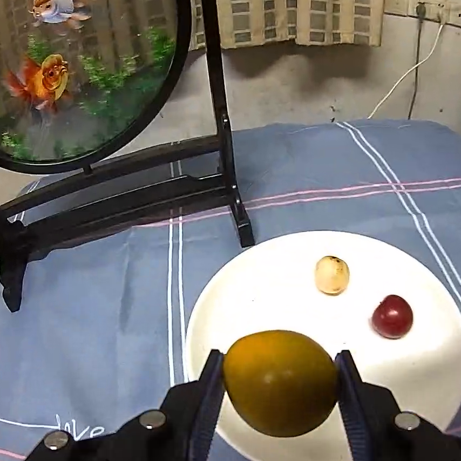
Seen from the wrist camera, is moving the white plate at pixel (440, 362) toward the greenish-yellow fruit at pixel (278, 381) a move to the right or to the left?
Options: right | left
left
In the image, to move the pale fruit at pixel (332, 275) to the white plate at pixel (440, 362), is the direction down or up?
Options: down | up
down
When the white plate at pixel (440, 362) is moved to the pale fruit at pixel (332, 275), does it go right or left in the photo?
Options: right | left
left
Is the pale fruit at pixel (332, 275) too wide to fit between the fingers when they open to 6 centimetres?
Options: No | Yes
No
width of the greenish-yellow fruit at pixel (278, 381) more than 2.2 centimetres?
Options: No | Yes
Yes
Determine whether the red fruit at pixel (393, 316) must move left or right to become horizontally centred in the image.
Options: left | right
left
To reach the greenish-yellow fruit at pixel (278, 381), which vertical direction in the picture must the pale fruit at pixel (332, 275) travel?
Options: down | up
down
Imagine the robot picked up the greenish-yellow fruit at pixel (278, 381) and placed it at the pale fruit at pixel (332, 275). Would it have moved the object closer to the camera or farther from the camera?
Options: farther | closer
farther
